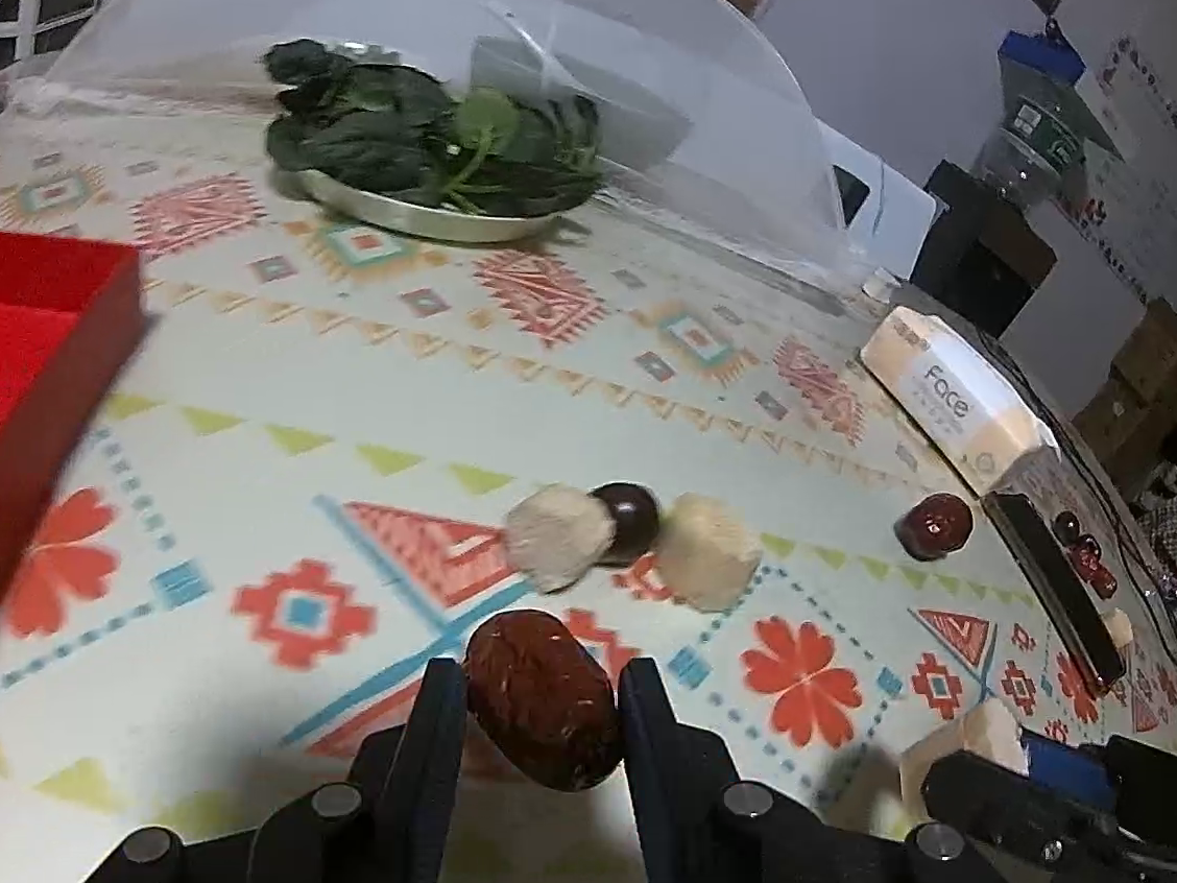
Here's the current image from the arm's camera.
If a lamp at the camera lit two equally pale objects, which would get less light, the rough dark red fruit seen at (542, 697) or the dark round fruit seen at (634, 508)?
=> The dark round fruit
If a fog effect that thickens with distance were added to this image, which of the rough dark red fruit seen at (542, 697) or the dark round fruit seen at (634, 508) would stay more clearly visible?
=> The rough dark red fruit
